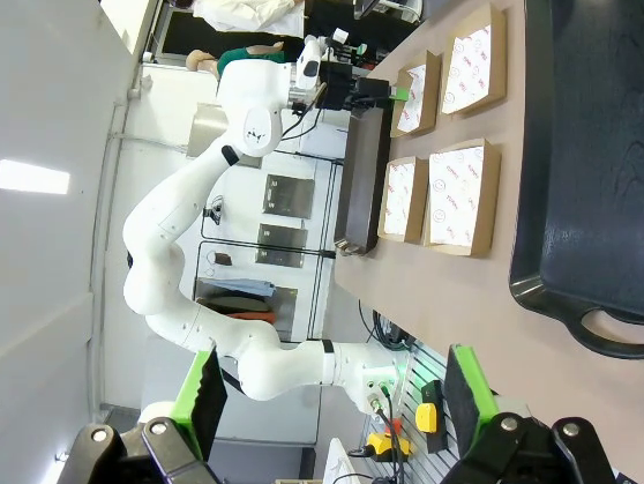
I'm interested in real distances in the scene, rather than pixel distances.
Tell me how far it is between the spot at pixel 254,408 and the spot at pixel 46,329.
around 2.29 m

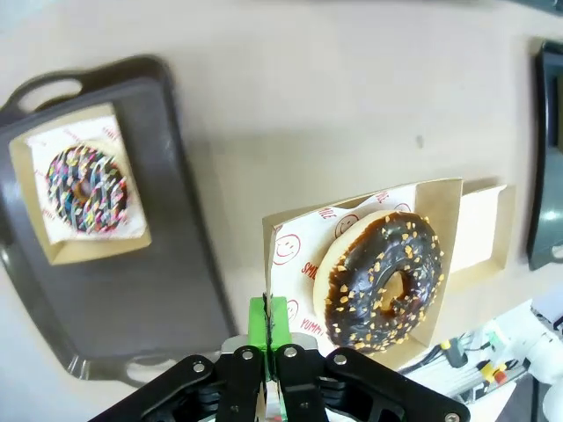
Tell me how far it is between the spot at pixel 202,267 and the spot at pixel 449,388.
around 0.89 m

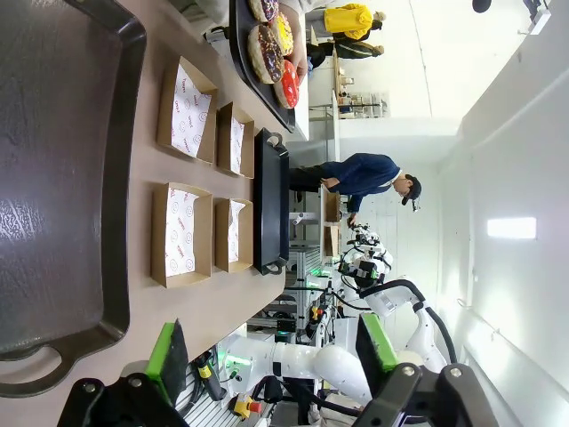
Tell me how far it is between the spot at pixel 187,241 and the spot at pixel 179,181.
around 0.10 m

